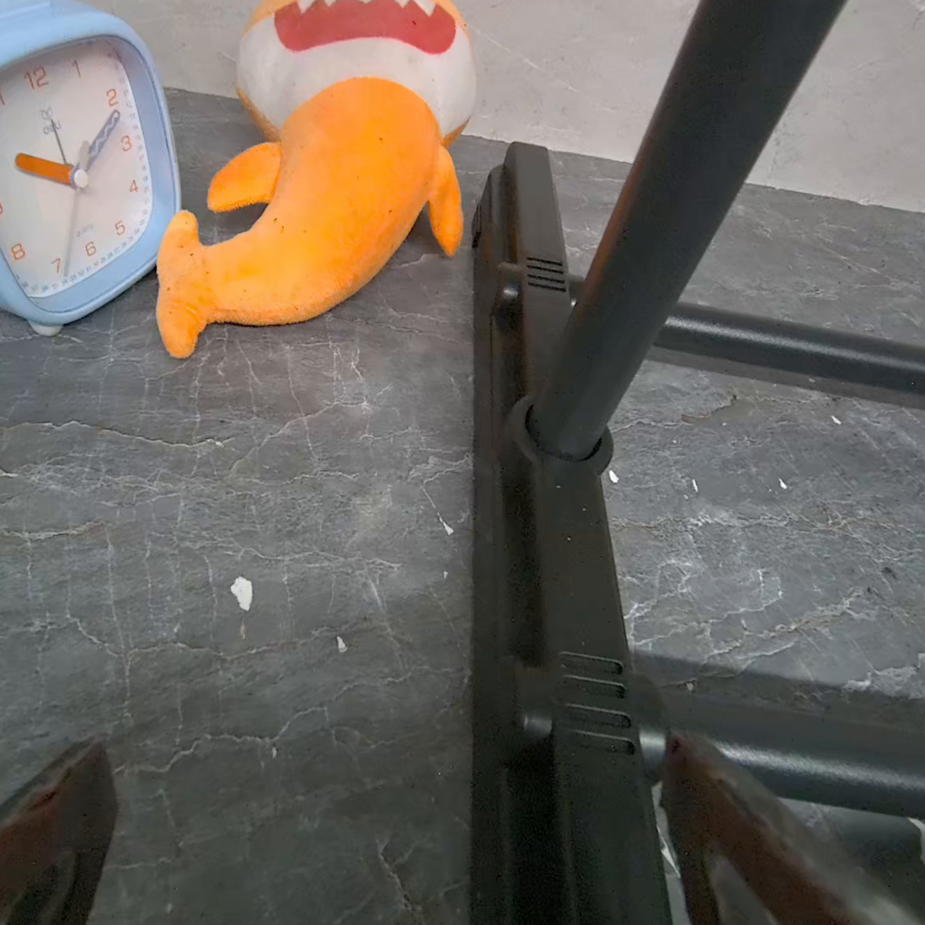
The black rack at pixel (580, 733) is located 0.05 m from the end effector's fingertips.
